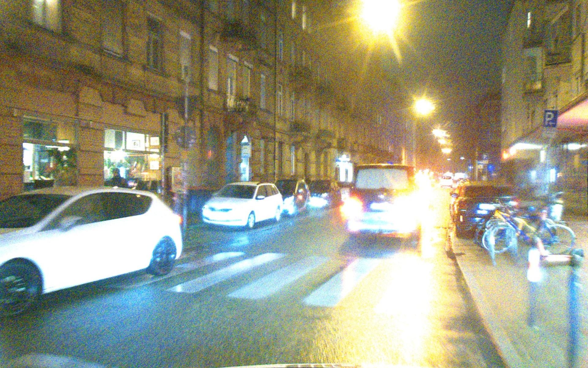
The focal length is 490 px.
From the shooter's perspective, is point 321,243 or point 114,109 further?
point 114,109

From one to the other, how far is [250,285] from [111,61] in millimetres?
11843

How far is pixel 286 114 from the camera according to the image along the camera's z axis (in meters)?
33.5

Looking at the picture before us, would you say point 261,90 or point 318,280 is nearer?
point 318,280

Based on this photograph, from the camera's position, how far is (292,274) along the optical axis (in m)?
7.78

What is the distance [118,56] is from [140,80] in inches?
57.0

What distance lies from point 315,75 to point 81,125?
1056 inches

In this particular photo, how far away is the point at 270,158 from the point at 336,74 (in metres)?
19.4

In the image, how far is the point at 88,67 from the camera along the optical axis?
1528 cm

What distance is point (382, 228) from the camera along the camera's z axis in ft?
40.0

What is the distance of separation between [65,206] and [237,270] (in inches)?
113

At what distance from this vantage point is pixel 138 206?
7.47 metres

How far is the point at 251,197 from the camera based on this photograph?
1654cm

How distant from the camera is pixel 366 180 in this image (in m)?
12.4

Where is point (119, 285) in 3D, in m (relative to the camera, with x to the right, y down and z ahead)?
(-2.55, 1.42, 7.04)

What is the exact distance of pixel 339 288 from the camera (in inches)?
273

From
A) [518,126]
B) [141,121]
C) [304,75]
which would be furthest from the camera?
[304,75]

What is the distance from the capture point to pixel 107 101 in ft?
53.8

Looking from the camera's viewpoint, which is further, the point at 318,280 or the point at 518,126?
the point at 518,126

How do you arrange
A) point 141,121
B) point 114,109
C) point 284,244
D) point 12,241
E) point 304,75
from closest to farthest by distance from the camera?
point 12,241, point 284,244, point 114,109, point 141,121, point 304,75

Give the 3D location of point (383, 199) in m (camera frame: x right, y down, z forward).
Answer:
(2.10, 0.43, 12.21)

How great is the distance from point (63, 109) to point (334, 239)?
8.72 meters

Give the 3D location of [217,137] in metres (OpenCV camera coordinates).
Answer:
(-3.98, -2.04, 24.34)
